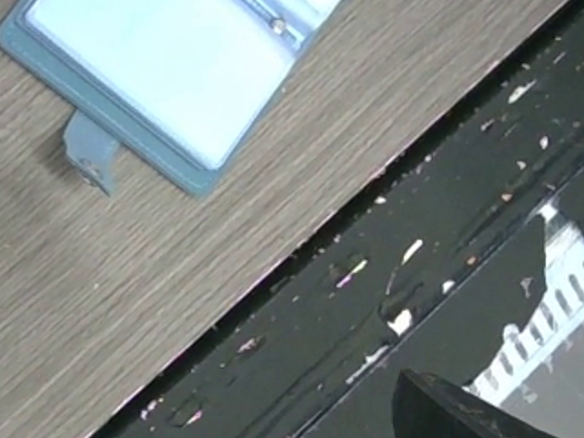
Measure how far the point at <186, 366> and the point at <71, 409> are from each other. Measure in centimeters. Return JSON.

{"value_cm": 5.3}

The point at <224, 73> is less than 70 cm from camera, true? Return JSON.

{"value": true}

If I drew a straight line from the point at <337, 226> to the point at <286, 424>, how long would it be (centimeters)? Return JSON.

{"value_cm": 9.3}

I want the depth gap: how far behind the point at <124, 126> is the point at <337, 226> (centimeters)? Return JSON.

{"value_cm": 5.7}

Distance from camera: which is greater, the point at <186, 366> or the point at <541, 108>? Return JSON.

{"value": "point at <541, 108>"}

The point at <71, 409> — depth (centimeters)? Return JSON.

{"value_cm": 31.0}

